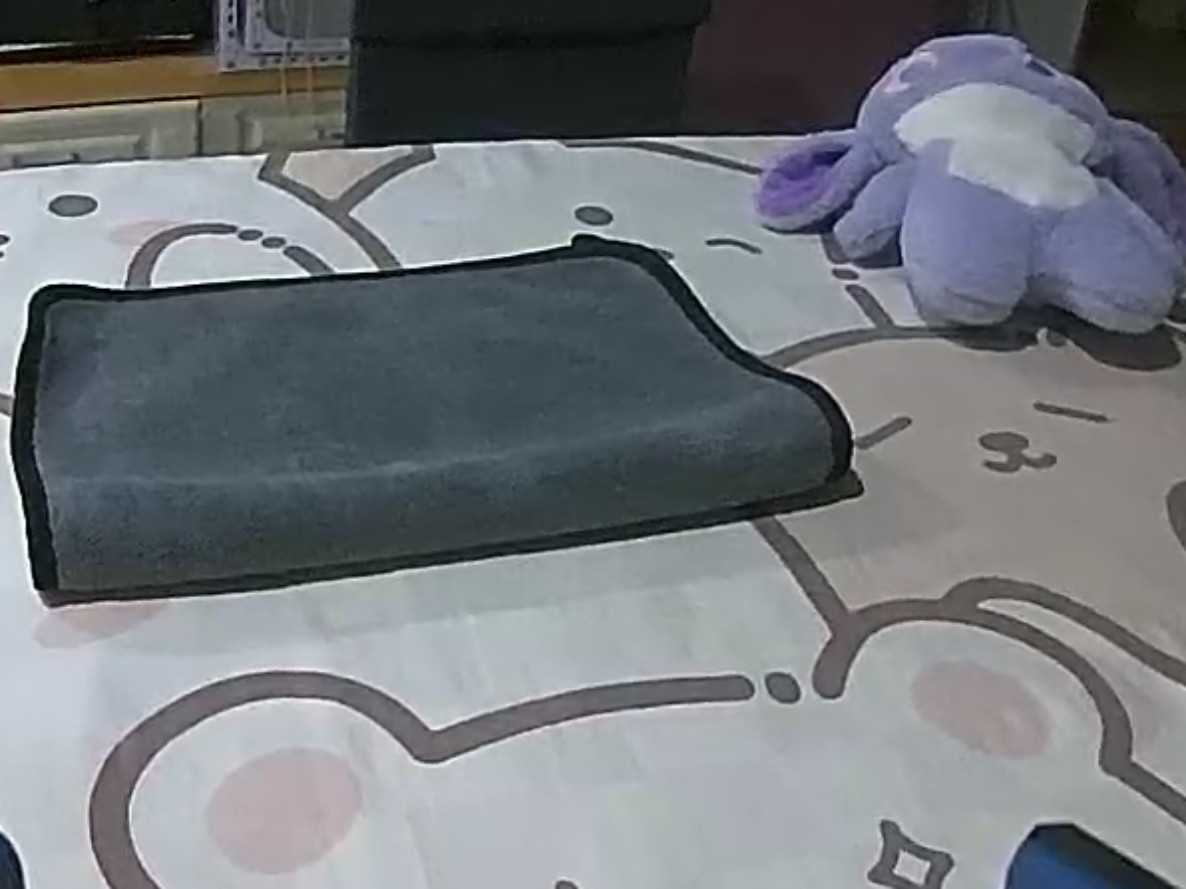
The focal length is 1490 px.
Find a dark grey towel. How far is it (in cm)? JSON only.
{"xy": [544, 398], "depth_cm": 57.8}
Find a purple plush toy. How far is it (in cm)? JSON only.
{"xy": [976, 166], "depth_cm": 69.3}
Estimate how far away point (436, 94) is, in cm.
143.3
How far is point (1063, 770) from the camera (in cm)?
45.4
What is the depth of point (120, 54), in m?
2.220
